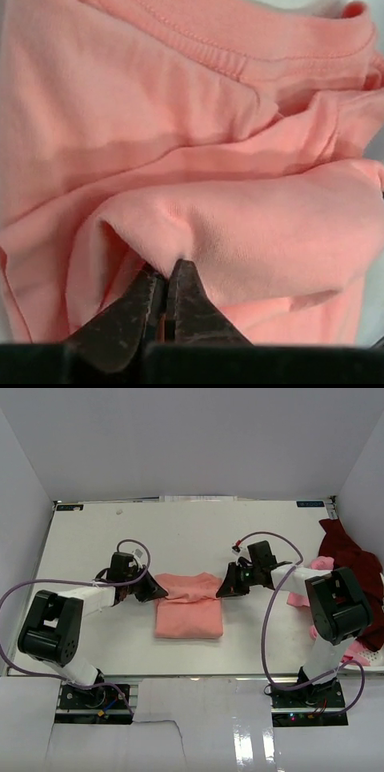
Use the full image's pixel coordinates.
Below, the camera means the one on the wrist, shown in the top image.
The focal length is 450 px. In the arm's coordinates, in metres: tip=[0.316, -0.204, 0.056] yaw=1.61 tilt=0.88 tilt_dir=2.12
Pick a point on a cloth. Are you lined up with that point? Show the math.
Cloth: at (208, 146)
Where the gripper would land if lowered vertically: (108, 234)
Offset right in the image ≈ 0.039 m
Offset up in the image ≈ 0.028 m
Image right, in the arm's axes = (cos(yaw), sin(yaw)) = (cos(1.61), sin(1.61)) = (-0.039, 0.999)
Image up, in the arm's axes = (-sin(yaw), cos(yaw)) = (-0.999, -0.039)
Move = offset right × image right + offset up × image up = 0.039 × (-0.039, 0.999) + 0.028 × (-0.999, -0.039) = (-0.029, 0.038) m
New position = tip + move = (0.316, -0.204) + (-0.029, 0.038) = (0.287, -0.166) m
Distance to move = √((-0.029)² + 0.038²) = 0.048 m
Lined up (within 0.02 m)? 0.048 ≥ 0.02, so no
